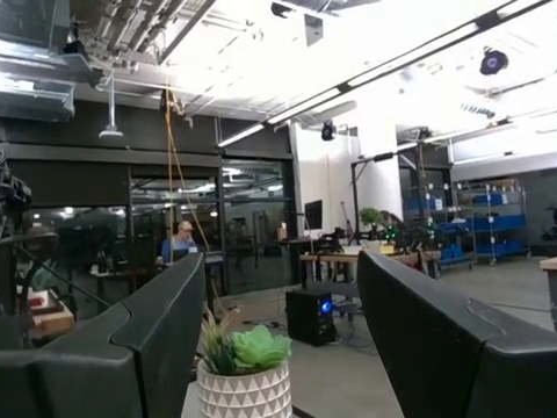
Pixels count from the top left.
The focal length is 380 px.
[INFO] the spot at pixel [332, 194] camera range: 5.30 meters
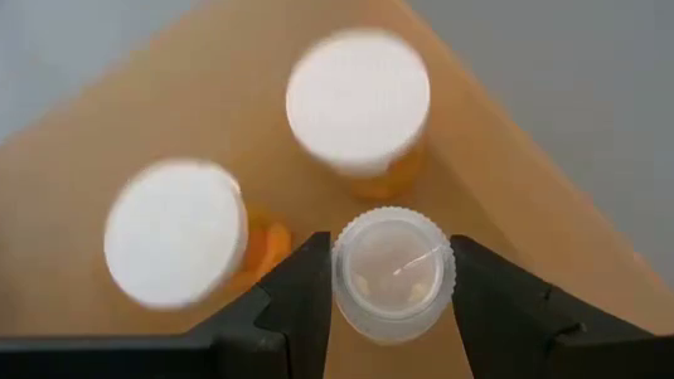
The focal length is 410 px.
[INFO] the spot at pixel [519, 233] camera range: 0.17 meters
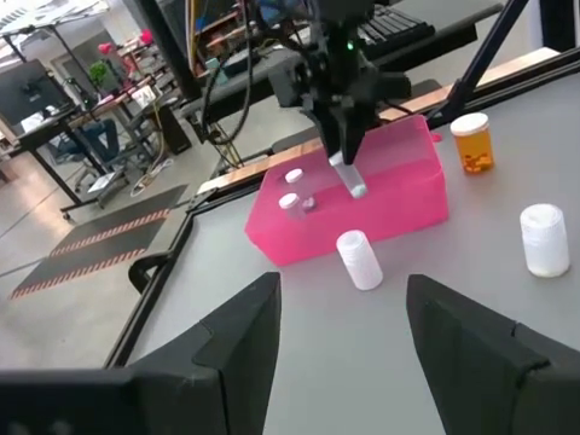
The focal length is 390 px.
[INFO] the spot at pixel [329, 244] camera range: 0.49 meters
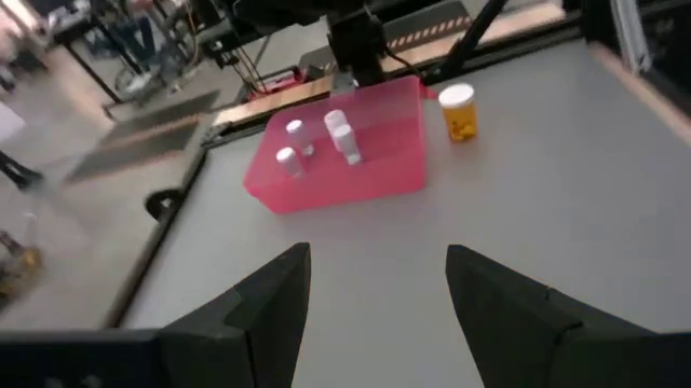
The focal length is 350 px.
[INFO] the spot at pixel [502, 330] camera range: 0.08 meters
